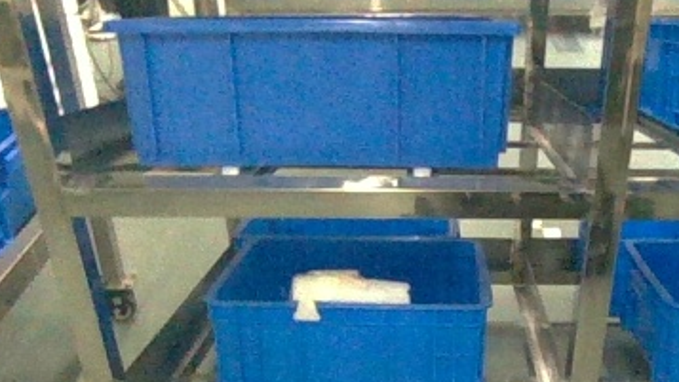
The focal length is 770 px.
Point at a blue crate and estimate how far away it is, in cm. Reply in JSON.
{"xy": [417, 352], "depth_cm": 115.0}
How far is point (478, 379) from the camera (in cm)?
117.2
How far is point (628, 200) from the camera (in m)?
0.899
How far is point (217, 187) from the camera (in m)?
0.897
